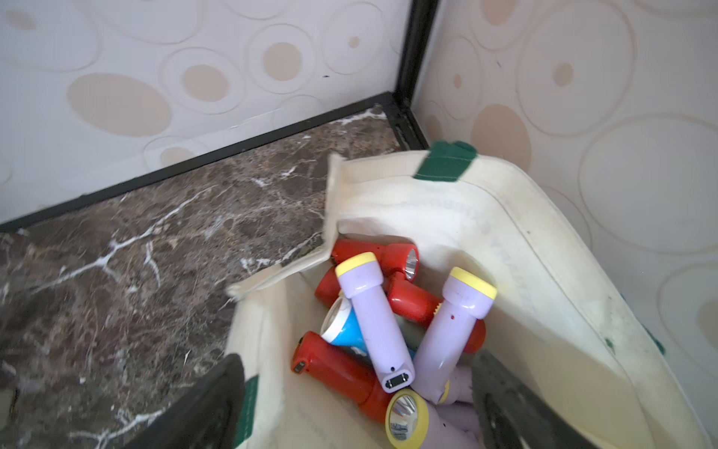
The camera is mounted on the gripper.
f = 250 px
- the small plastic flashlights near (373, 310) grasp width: 4 centimetres
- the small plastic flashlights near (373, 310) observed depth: 24 centimetres
